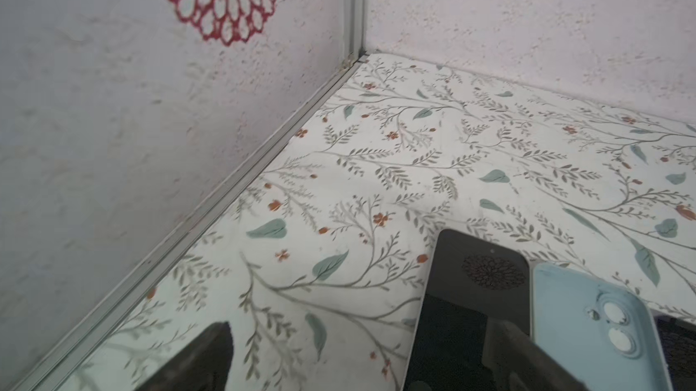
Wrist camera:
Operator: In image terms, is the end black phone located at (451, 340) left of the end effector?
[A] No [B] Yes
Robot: [A]
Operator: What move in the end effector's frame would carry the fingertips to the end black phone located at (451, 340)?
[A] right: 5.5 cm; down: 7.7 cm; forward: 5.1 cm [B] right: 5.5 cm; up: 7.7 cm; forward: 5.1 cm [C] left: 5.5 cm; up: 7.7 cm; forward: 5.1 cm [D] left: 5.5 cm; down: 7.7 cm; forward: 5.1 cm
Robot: [A]
